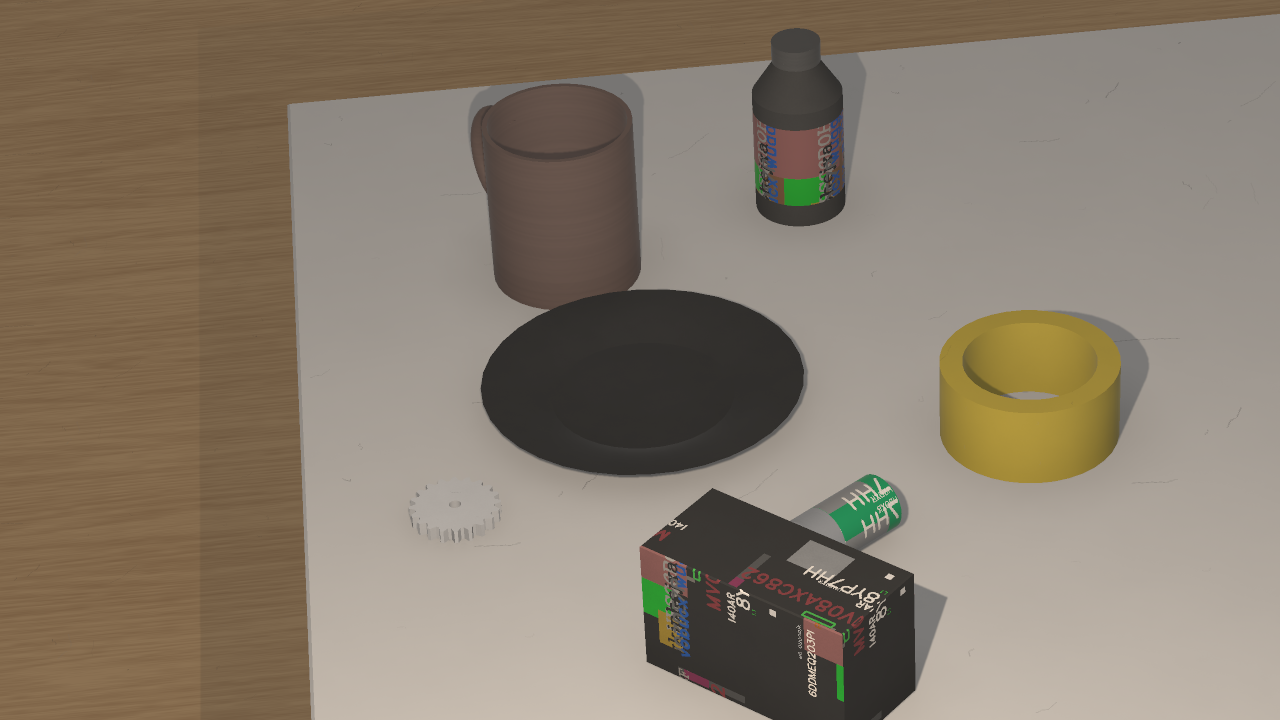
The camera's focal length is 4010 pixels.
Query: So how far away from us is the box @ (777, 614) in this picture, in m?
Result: 2.04 metres.
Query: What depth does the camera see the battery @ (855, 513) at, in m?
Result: 2.18 metres.
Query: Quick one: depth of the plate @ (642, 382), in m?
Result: 2.33 metres.
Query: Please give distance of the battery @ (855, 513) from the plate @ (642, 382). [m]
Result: 0.21 metres.
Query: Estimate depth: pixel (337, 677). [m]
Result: 2.13 metres.
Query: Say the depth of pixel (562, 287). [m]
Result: 2.40 metres.
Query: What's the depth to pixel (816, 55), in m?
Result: 2.42 metres.
